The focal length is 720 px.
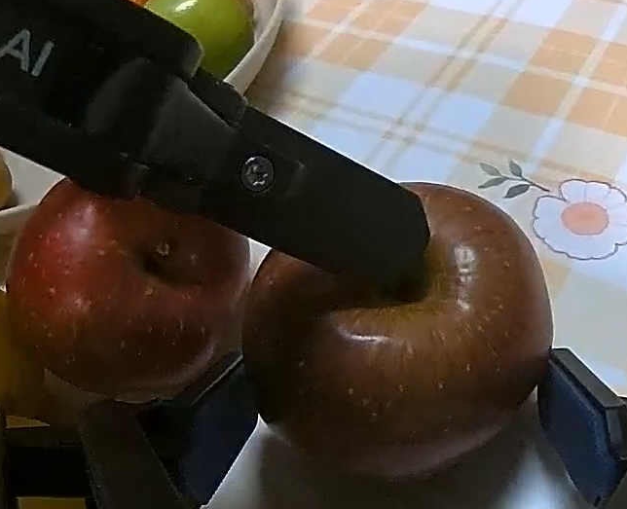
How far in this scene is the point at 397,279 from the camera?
11.8 centimetres

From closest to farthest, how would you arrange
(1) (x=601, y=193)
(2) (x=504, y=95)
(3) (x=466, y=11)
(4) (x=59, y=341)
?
(4) (x=59, y=341)
(1) (x=601, y=193)
(2) (x=504, y=95)
(3) (x=466, y=11)

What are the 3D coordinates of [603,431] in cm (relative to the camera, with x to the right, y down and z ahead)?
(4.2, 2.7, 10.0)

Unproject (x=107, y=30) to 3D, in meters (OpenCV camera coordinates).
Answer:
(-0.021, -0.022, 0.069)

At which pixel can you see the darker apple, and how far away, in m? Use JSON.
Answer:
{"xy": [396, 341], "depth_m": 0.115}

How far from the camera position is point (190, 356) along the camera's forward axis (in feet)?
0.58

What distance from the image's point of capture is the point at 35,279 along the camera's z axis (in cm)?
16.8

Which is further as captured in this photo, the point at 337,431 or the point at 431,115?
the point at 431,115

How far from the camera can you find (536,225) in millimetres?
203

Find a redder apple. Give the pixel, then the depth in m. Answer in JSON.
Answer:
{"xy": [125, 291], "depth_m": 0.166}

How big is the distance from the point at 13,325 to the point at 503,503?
5.06 inches

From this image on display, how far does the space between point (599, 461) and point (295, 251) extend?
58 mm

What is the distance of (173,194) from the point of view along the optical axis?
10.0cm

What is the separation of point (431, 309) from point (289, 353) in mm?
25

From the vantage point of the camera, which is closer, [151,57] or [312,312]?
[151,57]

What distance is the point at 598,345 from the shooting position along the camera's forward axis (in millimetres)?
174

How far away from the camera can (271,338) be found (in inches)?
4.86

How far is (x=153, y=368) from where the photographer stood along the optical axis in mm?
172

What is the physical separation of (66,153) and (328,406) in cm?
6.4
